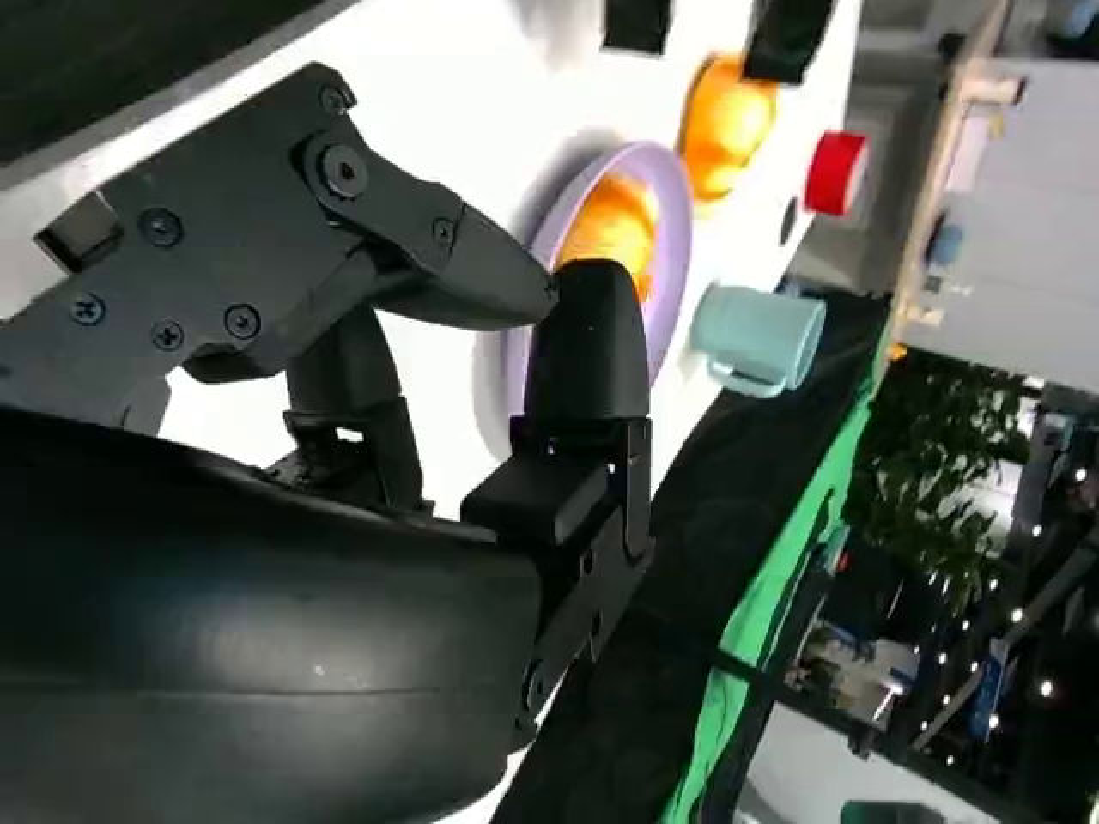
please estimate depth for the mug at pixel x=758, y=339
Around 56.6 cm.
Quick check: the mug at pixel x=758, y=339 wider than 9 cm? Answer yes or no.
yes
